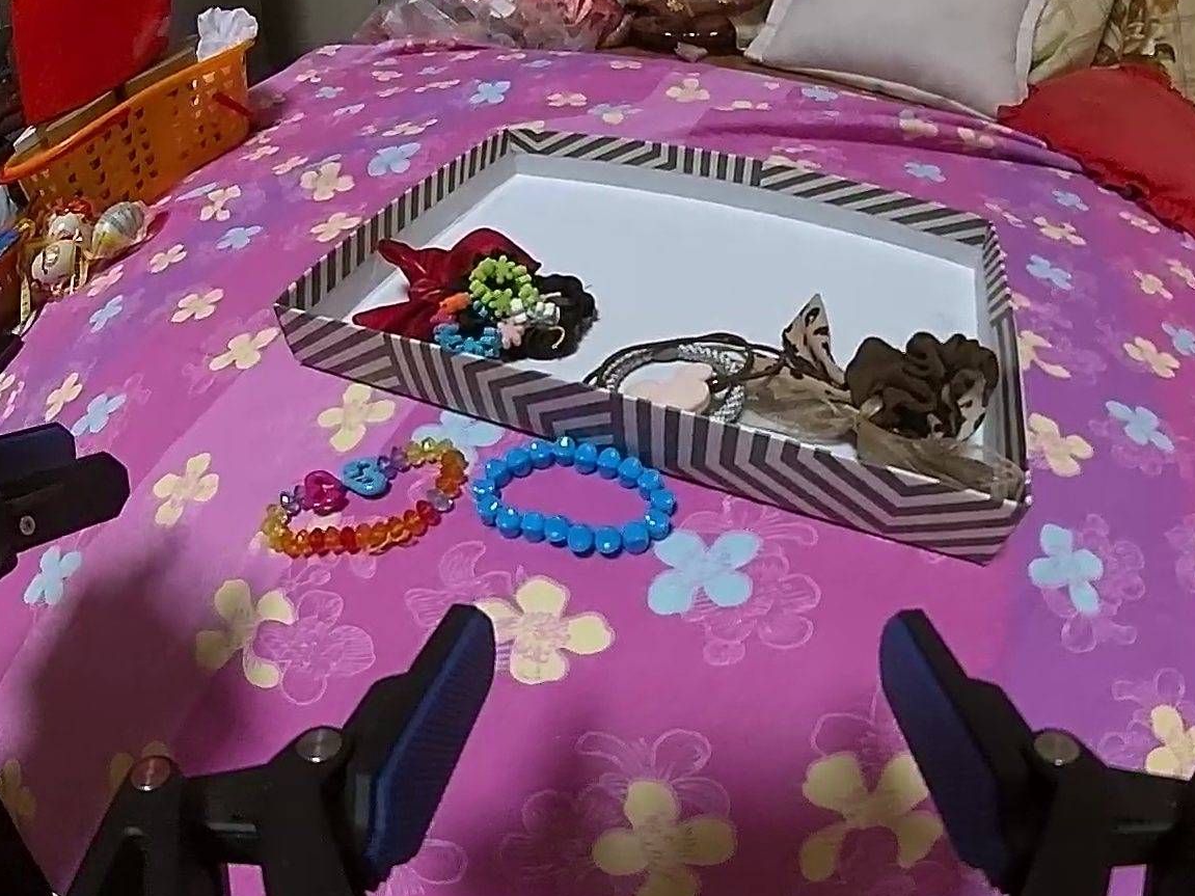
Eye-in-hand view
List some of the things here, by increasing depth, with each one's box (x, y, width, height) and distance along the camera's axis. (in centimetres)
orange beaded bracelet: [261, 439, 206, 119], 20.8 cm
blue beaded bracelet: [471, 436, 206, 122], 21.2 cm
brown scrunchie: [845, 332, 155, 107], 22.4 cm
green beaded hair tie: [467, 255, 74, 63], 28.1 cm
dark red hair bow: [352, 228, 187, 112], 28.8 cm

